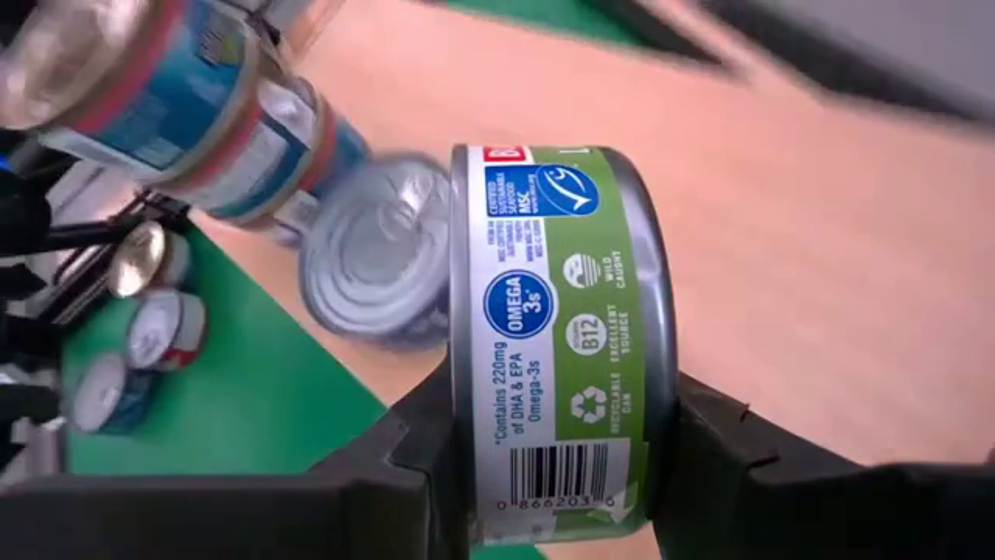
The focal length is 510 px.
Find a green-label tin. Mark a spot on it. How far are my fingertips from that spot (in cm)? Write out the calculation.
Where the fingertips would meet: at (551, 370), depth ≈ 10.9 cm
Green-label tin: at (560, 350), depth ≈ 7.3 cm
Forward = object depth - fingertip depth = 7.3 - 10.9 = -3.6 cm
Right of the fingertips ≈ -0.2 cm
Down from the fingertips ≈ -0.9 cm
Total distance = √(forward² + right² + down²) = √((-3.6)² + (-0.2)² + (-0.9)²) = 3.7 cm
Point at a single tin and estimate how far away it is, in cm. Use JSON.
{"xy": [381, 257], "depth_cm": 21.0}
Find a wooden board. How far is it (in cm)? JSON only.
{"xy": [809, 251], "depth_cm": 17.7}
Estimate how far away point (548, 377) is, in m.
0.072
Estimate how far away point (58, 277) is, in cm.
61.2
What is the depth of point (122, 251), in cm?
57.4
